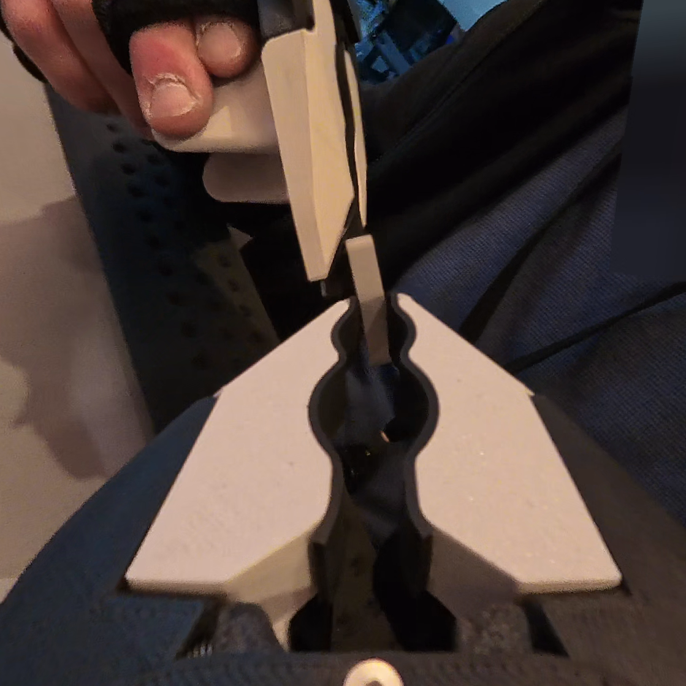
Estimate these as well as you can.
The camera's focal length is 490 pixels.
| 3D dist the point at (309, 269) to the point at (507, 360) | 16cm |
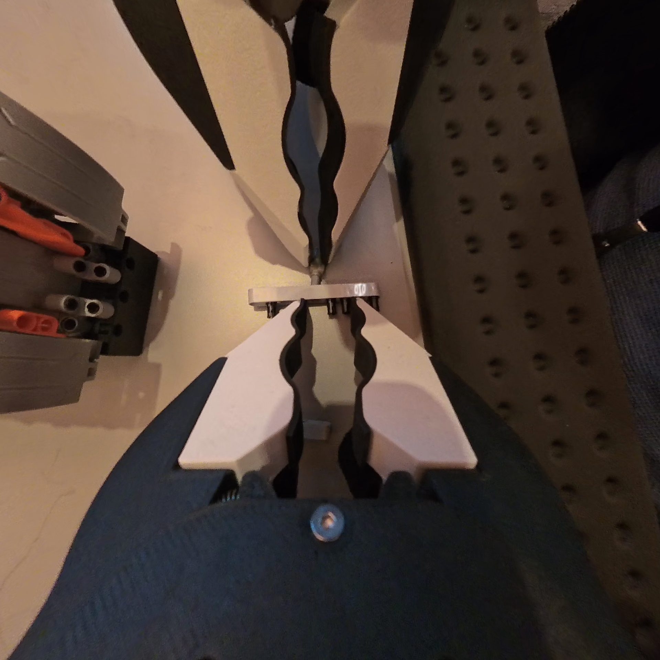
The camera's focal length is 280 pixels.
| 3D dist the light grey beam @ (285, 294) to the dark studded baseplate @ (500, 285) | 11cm |
